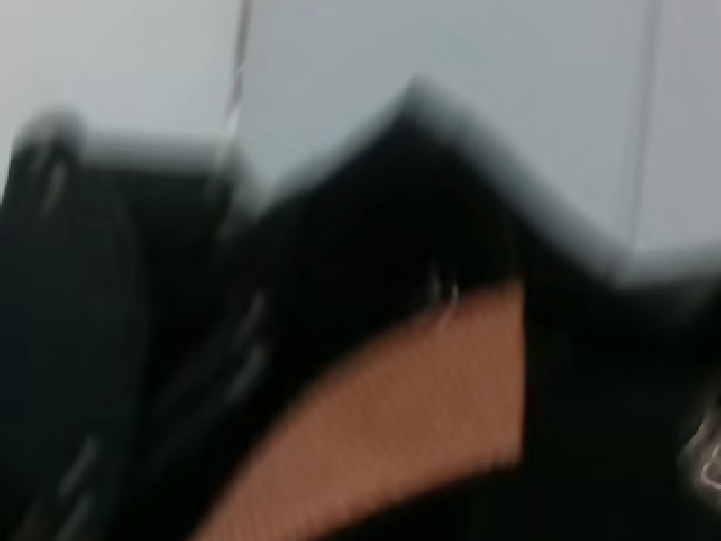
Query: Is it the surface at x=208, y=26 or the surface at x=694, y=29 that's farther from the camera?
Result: The surface at x=208, y=26
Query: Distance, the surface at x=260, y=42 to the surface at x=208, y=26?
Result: 0.048 meters
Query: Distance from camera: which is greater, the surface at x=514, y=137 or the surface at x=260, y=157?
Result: The surface at x=260, y=157
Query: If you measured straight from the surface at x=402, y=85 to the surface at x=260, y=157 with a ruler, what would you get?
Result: 0.152 meters
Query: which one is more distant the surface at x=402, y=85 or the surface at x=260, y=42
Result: The surface at x=260, y=42
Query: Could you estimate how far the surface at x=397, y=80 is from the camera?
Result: 0.795 meters
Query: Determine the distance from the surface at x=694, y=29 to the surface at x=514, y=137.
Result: 0.131 meters
